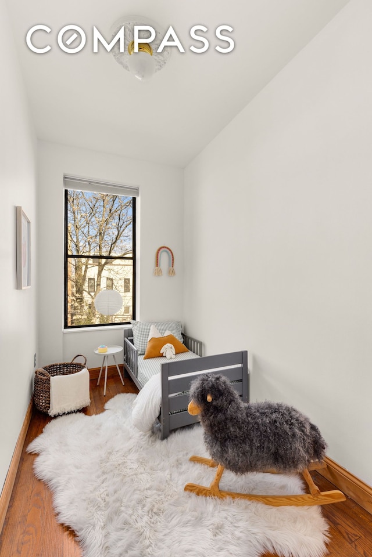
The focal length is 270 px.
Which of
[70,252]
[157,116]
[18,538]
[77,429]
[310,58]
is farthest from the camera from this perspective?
[70,252]

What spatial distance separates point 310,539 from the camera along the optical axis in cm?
122

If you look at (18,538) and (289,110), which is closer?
(18,538)

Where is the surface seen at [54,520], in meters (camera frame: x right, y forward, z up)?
(-0.65, 1.36, -1.21)

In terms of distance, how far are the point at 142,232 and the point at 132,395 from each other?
1.88 meters

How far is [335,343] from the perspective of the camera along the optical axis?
1581 mm

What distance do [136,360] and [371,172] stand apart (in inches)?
94.7

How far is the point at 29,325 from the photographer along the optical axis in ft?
7.61

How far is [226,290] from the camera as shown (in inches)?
104

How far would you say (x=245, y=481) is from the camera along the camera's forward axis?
5.15 feet

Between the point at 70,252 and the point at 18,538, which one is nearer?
the point at 18,538

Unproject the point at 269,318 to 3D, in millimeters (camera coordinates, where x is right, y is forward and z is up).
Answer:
(636, 2082, -308)

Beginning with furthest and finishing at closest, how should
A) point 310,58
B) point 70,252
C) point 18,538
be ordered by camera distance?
point 70,252
point 310,58
point 18,538

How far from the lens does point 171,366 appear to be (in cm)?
195

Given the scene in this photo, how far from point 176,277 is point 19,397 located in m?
2.16

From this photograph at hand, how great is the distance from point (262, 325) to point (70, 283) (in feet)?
7.83

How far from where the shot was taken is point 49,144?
2.99m

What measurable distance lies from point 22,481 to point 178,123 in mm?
3039

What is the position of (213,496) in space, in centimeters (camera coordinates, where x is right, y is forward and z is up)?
(14, 143, -115)

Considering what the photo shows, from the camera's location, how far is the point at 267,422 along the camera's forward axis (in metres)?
1.41

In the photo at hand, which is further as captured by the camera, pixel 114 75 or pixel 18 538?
pixel 114 75

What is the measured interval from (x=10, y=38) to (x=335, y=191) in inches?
84.0

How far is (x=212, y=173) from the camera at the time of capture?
115 inches
